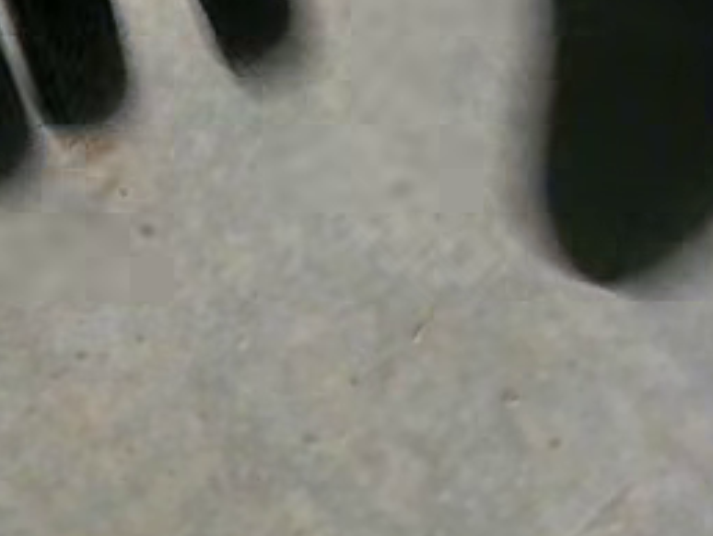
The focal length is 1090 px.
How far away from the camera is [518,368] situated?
526mm

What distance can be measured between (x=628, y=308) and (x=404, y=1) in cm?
18.4

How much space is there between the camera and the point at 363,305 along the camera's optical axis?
20.34 inches

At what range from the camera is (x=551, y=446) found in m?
0.522

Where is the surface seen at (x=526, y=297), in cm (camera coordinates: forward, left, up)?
(53.3, -7.8, -1.4)

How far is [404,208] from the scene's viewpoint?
0.530 m

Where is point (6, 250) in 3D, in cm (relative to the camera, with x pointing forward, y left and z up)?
(48.8, 16.2, 0.8)

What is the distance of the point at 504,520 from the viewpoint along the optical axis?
0.511m

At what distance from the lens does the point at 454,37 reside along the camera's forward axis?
55.1cm

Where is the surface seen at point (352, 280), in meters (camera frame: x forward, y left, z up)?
(0.518, 0.003, -0.006)

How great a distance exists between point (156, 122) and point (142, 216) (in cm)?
4.7

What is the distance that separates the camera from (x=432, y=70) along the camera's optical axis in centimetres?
54.6

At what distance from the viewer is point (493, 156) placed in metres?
0.543

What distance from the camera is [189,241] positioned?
506mm

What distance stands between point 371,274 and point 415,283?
0.021 m

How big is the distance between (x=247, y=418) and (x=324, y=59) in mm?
179

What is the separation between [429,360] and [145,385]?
0.436 ft
